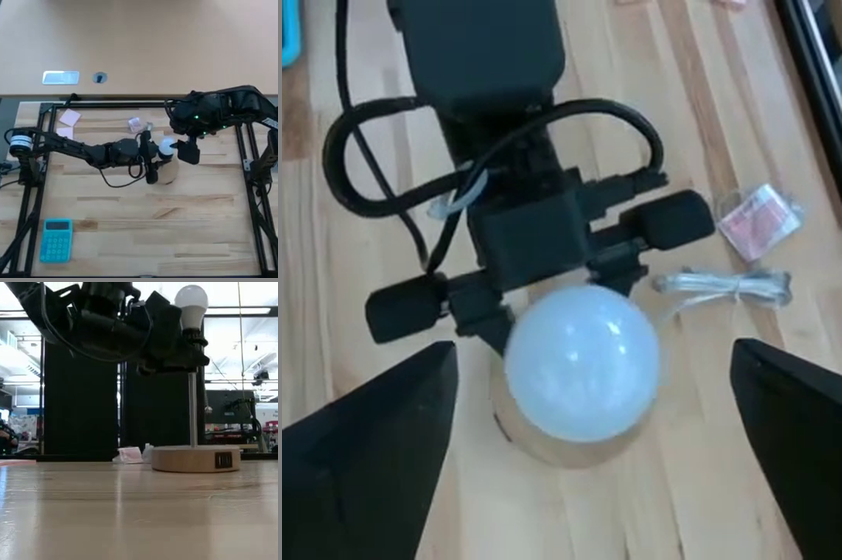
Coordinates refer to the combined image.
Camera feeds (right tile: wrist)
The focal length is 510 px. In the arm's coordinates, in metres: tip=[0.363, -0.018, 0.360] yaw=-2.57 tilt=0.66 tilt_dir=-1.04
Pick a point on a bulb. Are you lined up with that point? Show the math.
Bulb: at (581, 366)
Where the gripper would land if lowered vertically: (561, 421)
Gap right in the image ≈ -0.001 m
Gap up in the image ≈ 0.011 m
Image right, in the arm's axes = (cos(yaw), sin(yaw)) = (cos(-2.57), sin(-2.57)) = (-0.841, -0.541)
Image up, in the arm's axes = (-sin(yaw), cos(yaw)) = (0.541, -0.841)
Move = gap right × image right + gap up × image up = -0.001 × (-0.841, -0.541) + 0.011 × (0.541, -0.841) = (0.007, -0.009) m
Goal = tip + move = (0.363, -0.018) + (0.007, -0.009) = (0.370, -0.027) m
Length of the move = √(0.007² + (-0.009)²) = 0.011 m
Lined up (within 0.02 m)? 0.011 < 0.02, so yes
